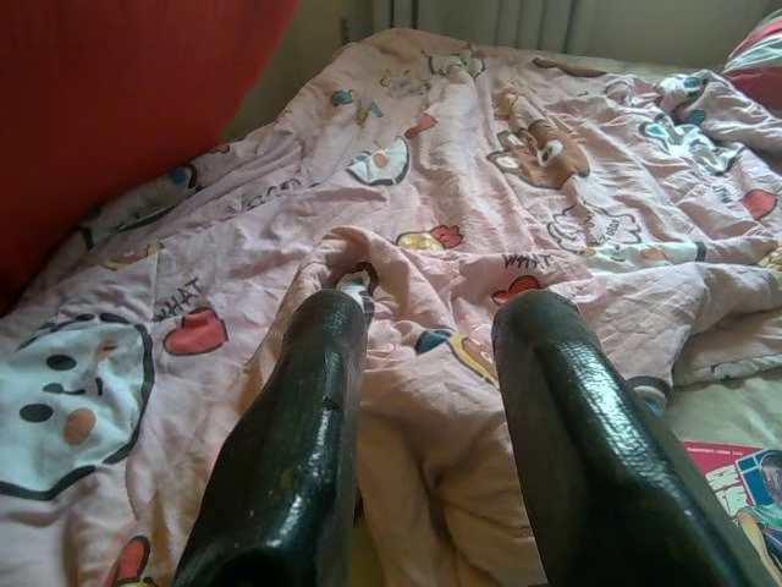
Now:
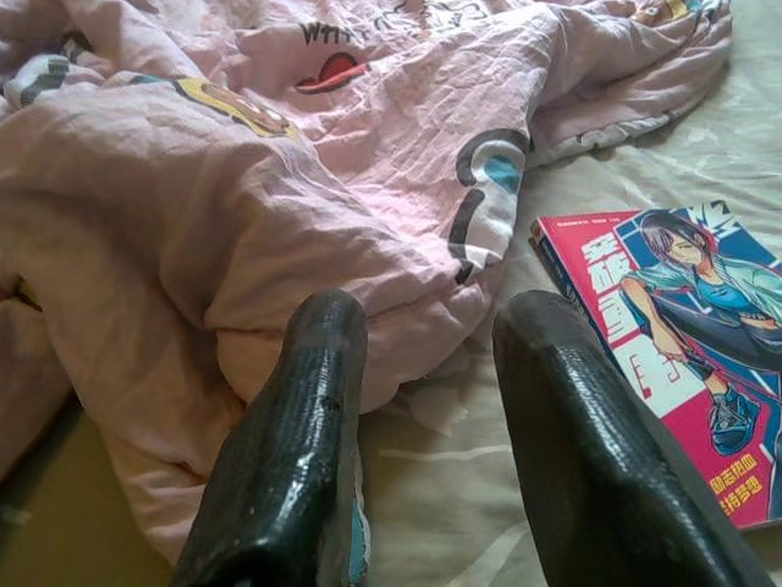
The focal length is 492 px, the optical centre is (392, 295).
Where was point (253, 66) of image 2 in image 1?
[467, 283]
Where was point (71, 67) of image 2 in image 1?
[375, 305]
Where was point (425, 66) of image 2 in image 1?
[595, 308]
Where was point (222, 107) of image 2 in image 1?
[478, 368]
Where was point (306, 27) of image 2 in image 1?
[506, 257]
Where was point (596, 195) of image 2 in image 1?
[724, 424]
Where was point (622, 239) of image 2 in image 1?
[742, 473]
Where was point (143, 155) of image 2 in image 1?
[445, 412]
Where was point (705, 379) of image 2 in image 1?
out of view
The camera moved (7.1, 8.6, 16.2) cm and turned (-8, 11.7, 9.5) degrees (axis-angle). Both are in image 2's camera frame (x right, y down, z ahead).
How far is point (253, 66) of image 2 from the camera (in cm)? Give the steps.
In image 1: (467, 283)
Lens distortion: small
With the camera's turn undone = (467, 283) rotated by (8, -11.7, -9.5) degrees = (358, 210)
Shift in y = 210 − 66 = 144 px
Pixels from centre = 210 − 295 = -85 px
Depth = (focal length × move down − pixels from centre × move ahead) / shift = (492 × 8.6 − (-85) × 16.2) / 144 = (4231.2 − (-1377)) / 144 = 5608.2 / 144 = 38.9 cm
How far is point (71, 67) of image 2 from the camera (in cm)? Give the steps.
In image 1: (375, 305)
Lens distortion: small
With the camera's turn undone = (375, 305) rotated by (8, -11.7, -9.5) degrees = (268, 247)
Shift in x = 268 − 71 = 197 px
Pixels from centre = 268 − 392 = -124 px
Depth = (focal length × move right − pixels from centre × move ahead) / shift = (492 × 7.1 − (-124) × 16.2) / 197 = (3493.2 − (-2008.8)) / 197 = 5502 / 197 = 27.9 cm
